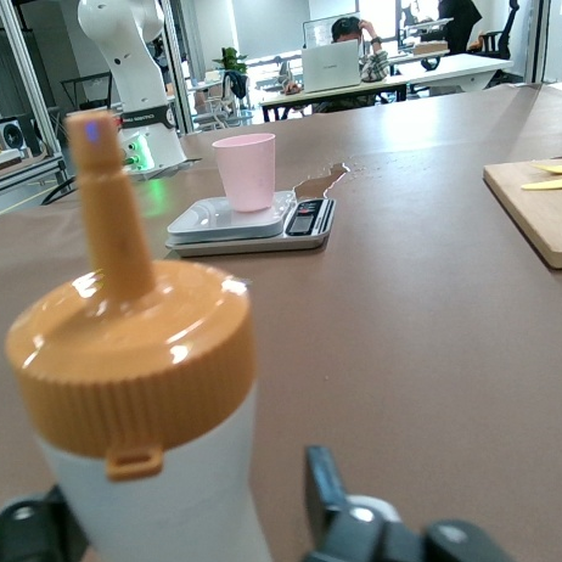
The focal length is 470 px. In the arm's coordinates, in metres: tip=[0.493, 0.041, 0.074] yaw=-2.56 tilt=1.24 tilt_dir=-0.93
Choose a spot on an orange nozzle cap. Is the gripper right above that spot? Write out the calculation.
Orange nozzle cap: at (131, 346)
Spot straight below the gripper: below the image
Error right in the image ≈ 0.003 m
Error up in the image ≈ -0.041 m (measured in the arm's xy plane; from this camera angle, the point appears above the landing spot)
Image right, in the arm's axes = (cos(yaw), sin(yaw)) = (cos(-2.56), sin(-2.56)) = (-0.836, -0.549)
Image up, in the arm's axes = (-sin(yaw), cos(yaw)) = (0.549, -0.836)
Move = error right × image right + error up × image up = 0.003 × (-0.836, -0.549) + (-0.041) × (0.549, -0.836) = (-0.025, 0.033) m
Goal = tip + move = (0.493, 0.041) + (-0.025, 0.033) = (0.468, 0.074) m
Length of the move = √((-0.025)² + 0.033²) = 0.041 m
Lined up (within 0.02 m)? 0.041 ≥ 0.02, so no
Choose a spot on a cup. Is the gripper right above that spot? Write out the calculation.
Cup: at (247, 169)
Spot straight below the gripper: below the image
Error right in the image ≈ 0.027 m
Error up in the image ≈ 0.441 m
Image right, in the arm's axes = (cos(yaw), sin(yaw)) = (cos(-2.56), sin(-2.56)) = (-0.836, -0.549)
Image up, in the arm's axes = (-sin(yaw), cos(yaw)) = (0.549, -0.836)
Move = error right × image right + error up × image up = 0.027 × (-0.836, -0.549) + 0.441 × (0.549, -0.836) = (0.220, -0.383) m
Goal = tip + move = (0.493, 0.041) + (0.220, -0.383) = (0.713, -0.342) m
Length of the move = √(0.220² + (-0.383)²) = 0.442 m
Lined up (within 0.02 m)? 0.442 ≥ 0.02, so no
